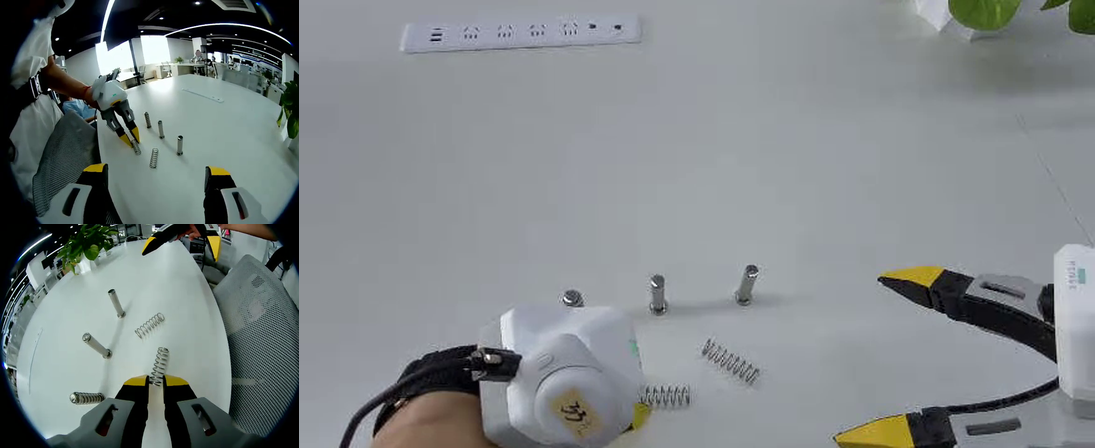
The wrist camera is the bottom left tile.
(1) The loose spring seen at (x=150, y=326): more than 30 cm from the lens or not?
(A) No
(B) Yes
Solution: A
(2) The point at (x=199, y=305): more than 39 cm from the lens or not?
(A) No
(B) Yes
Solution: A
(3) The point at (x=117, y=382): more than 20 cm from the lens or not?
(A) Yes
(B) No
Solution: B
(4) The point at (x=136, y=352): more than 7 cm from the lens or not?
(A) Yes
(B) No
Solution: A
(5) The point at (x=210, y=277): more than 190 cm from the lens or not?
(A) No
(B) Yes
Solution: A
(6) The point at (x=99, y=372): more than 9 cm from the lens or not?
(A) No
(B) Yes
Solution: B
